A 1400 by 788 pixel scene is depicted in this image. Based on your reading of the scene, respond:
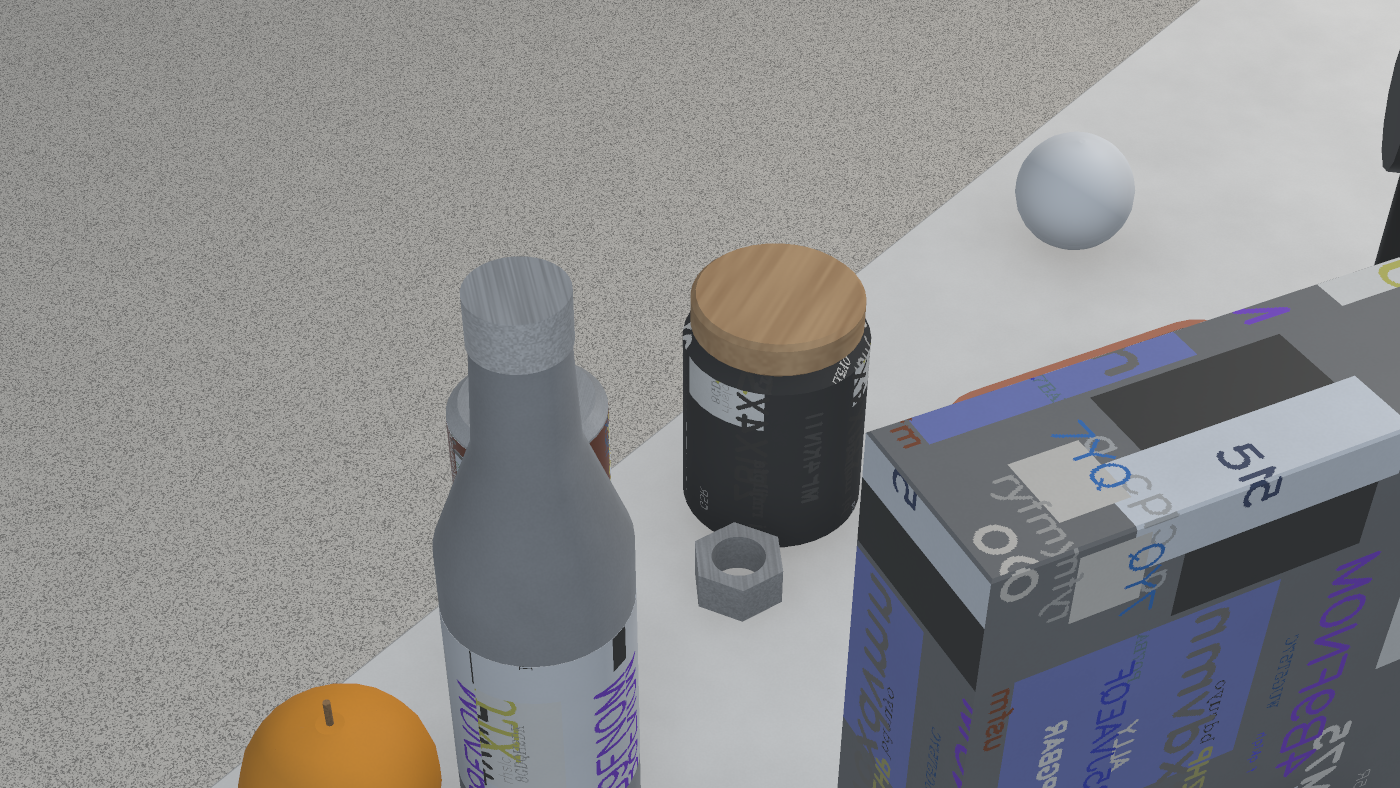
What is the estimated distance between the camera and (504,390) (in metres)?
0.526

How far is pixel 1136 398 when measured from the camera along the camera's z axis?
19.83 inches

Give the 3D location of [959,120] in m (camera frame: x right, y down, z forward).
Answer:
(0.282, -0.297, 2.128)

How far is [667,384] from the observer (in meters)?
1.788

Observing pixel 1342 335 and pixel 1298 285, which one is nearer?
pixel 1342 335

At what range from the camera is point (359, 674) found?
723mm

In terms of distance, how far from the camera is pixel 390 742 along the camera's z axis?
24.72 inches

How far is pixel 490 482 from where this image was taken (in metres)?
0.548

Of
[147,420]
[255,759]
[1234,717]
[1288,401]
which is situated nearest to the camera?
[1288,401]

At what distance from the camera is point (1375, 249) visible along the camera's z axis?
928 mm

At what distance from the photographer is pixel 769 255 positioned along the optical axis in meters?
0.747

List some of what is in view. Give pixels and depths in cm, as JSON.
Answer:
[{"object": "bottle", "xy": [535, 556], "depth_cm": 55.3}, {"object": "jar", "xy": [775, 392], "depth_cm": 71.5}]

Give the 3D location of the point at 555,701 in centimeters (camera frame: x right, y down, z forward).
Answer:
(-4.3, 9.2, 58.5)

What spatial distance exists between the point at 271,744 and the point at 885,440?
0.818 ft

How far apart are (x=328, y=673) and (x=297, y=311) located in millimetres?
464

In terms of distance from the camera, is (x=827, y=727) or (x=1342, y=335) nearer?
(x=1342, y=335)

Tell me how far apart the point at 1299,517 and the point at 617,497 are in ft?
0.635

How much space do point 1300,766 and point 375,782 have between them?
284 millimetres
